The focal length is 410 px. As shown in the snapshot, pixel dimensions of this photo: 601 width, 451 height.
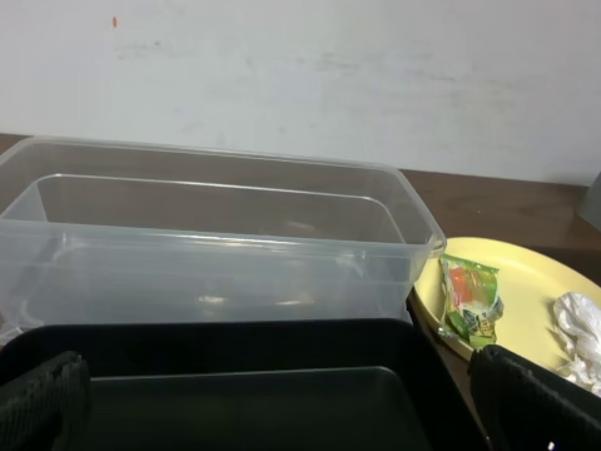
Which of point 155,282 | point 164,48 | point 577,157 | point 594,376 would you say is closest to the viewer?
point 155,282

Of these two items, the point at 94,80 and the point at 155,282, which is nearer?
the point at 155,282

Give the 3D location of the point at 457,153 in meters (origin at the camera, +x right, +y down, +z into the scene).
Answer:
(0.233, -0.107, 0.618)

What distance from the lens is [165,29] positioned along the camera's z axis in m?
0.503

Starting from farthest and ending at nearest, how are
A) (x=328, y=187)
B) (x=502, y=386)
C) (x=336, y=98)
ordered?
(x=336, y=98)
(x=328, y=187)
(x=502, y=386)

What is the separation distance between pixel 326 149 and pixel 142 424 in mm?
451

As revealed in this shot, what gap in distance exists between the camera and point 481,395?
0.095 m

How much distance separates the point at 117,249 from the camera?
0.246m

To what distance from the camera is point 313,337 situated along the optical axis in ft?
0.938

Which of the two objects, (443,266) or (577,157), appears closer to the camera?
(443,266)

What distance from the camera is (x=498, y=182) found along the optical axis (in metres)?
0.631

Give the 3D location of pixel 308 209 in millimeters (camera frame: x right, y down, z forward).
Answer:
(7, -15, 390)

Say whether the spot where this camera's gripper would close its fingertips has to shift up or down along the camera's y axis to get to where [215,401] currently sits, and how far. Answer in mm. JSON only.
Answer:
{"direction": "down", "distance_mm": 81}

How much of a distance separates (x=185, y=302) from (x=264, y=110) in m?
0.354

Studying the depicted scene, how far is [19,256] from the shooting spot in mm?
245

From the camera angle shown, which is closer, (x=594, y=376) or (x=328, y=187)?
(x=594, y=376)

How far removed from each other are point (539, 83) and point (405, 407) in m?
0.500

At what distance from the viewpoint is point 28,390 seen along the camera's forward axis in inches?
2.77

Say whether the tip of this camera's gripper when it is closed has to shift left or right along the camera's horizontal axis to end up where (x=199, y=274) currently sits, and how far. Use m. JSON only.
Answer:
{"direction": "left", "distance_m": 0.061}

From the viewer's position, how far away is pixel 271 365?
0.286 m

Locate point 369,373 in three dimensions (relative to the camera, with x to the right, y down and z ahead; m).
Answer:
(0.050, 0.108, 0.298)

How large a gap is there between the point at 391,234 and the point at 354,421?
148 mm

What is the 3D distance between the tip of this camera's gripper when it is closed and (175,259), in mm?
177

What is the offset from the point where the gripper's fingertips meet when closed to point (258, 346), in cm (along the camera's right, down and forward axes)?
(-2.3, 5.0, 18.5)

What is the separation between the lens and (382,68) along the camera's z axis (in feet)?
1.790

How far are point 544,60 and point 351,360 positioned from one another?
0.498 metres

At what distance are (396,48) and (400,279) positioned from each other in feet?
1.203
